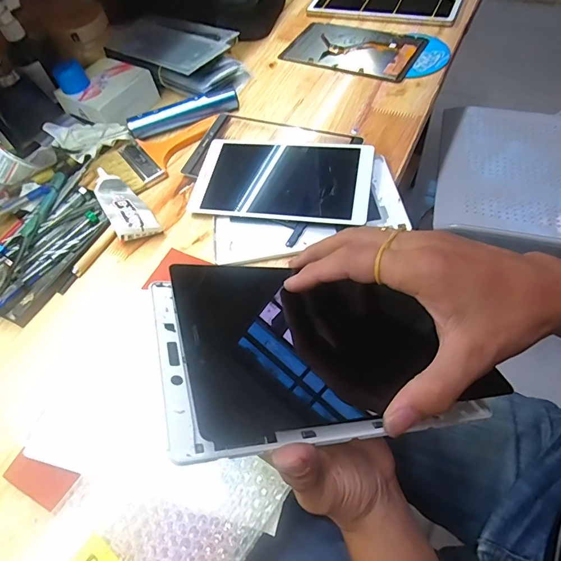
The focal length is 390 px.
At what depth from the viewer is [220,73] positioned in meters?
0.55

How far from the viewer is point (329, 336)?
0.954 ft

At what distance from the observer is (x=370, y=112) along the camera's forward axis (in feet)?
1.72

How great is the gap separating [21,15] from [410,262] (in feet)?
2.15

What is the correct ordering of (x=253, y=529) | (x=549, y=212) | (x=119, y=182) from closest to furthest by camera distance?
1. (x=253, y=529)
2. (x=119, y=182)
3. (x=549, y=212)

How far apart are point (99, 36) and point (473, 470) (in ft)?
2.43

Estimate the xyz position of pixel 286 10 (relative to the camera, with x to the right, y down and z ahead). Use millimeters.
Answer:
(11, -469, 685)

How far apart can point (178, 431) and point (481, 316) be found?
0.544ft

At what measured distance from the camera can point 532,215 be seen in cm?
74.7

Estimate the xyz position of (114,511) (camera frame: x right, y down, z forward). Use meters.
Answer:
(-0.122, 0.169, 0.289)

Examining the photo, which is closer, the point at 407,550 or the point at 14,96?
the point at 407,550

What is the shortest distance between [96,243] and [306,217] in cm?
23.7

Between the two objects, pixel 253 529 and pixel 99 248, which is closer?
pixel 253 529

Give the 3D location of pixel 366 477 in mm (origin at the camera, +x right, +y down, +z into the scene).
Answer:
(52, 121, 242)

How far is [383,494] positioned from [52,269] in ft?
1.27

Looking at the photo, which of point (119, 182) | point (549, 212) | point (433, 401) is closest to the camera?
point (433, 401)

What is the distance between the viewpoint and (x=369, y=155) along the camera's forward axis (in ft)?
1.53

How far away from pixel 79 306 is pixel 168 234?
0.398ft

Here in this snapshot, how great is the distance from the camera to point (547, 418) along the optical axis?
42.0 cm

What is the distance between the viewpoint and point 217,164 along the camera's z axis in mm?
490

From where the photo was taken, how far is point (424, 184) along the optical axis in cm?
128.7

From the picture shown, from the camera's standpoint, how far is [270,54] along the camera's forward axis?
2.005ft
